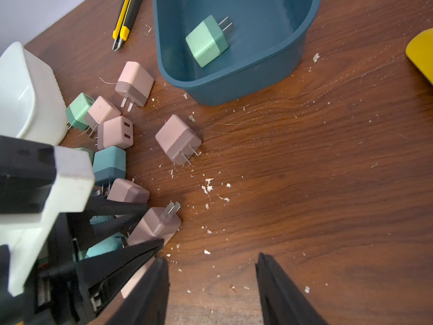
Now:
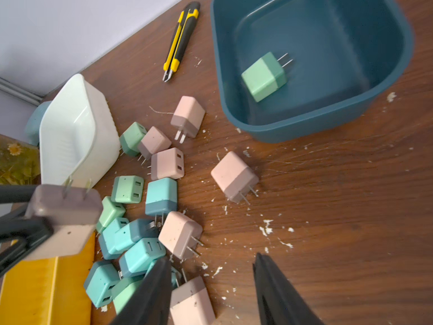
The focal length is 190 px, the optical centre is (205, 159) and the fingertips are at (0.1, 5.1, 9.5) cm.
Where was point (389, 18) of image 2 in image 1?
out of view
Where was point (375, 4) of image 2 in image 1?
out of view
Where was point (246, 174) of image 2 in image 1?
[187, 134]
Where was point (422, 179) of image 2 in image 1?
[335, 129]
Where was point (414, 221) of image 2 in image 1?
[327, 166]
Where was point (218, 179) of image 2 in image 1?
[161, 142]
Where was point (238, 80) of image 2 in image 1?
[183, 45]
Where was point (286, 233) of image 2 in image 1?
[224, 189]
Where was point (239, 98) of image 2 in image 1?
[184, 63]
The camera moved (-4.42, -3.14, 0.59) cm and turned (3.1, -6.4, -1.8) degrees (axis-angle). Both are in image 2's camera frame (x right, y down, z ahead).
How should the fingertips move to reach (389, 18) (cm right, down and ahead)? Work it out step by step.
Match in image 1: out of view, so can't triangulate
Depth ≈ 16.2 cm
Right of the camera ≈ 15.8 cm
Down from the camera ≈ -11.4 cm
Offset = (right, down, depth) - fingertips = (15.8, -11.4, 16.2) - (0.1, 5.1, 9.5) = (15.7, -16.5, 6.7) cm
Is that point where the fingertips would close? no
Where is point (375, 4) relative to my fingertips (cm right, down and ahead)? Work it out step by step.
Match in image 1: out of view, so can't triangulate
Depth ≈ 17.7 cm
Right of the camera ≈ 15.9 cm
Down from the camera ≈ -13.6 cm
Offset = (right, down, depth) - fingertips = (15.9, -13.6, 17.7) - (0.1, 5.1, 9.5) = (15.8, -18.7, 8.2) cm
Is that point where the fingertips would close? no
